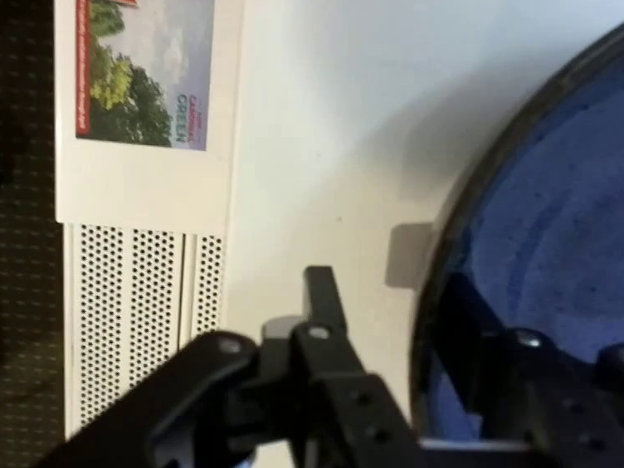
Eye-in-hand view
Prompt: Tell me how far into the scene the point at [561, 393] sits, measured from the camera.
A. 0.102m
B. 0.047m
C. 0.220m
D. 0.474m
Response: A

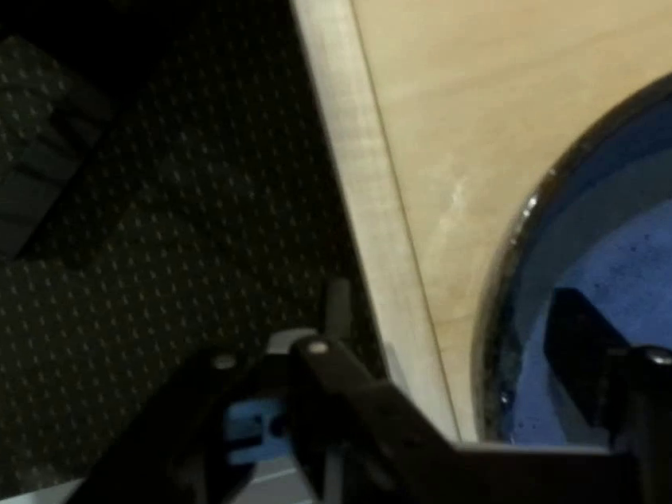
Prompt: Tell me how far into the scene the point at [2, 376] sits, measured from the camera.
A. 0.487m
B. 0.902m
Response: B

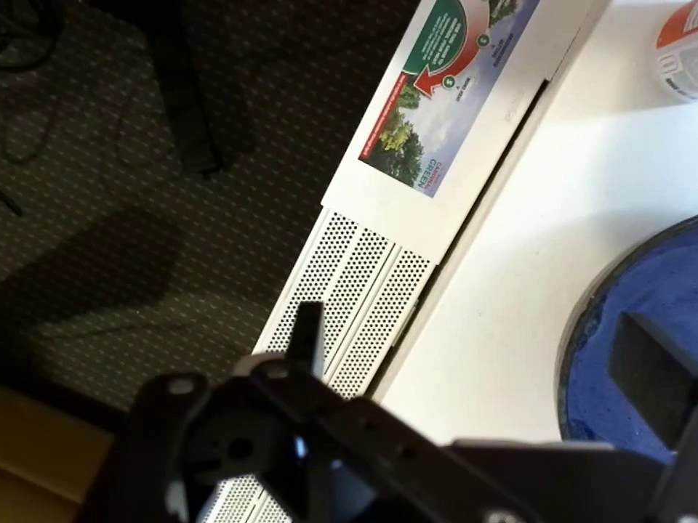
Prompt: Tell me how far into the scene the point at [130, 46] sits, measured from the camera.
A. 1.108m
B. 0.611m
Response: A

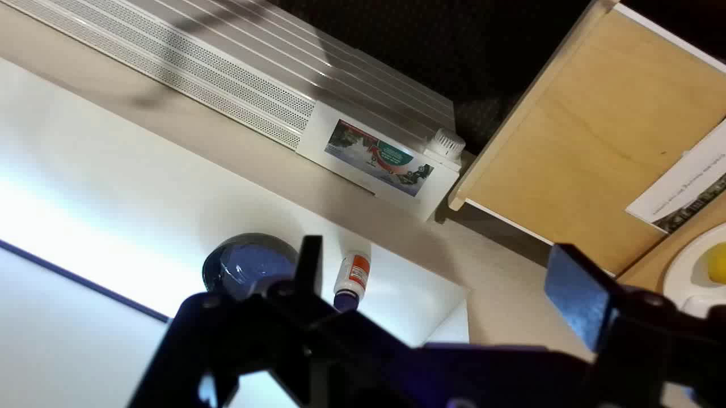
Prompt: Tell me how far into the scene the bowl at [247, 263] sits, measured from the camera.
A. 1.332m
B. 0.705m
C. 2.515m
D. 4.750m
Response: B

